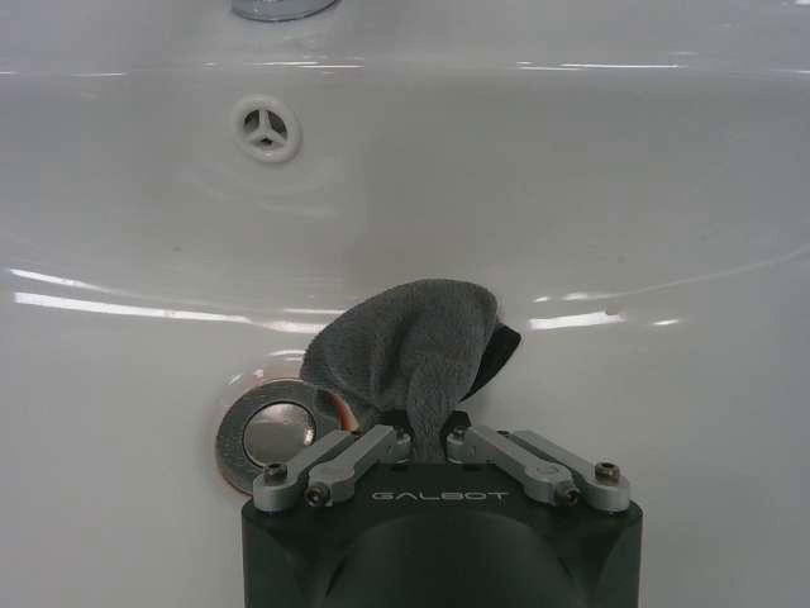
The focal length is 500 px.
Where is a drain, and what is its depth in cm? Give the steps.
Pixel: (266, 126)
Endpoints: (235, 135), (297, 122)
Size in pixels = sqrt((297 - 235)^2 + (135 - 122)^2) = 63 px
Physical size: about 2.8 cm
Distance = focal length * physical size / size in pixels = 500 * 2.8 / 63 = 22.2 cm
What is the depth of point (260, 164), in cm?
22.5
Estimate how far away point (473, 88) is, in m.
0.206
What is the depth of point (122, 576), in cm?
22.5
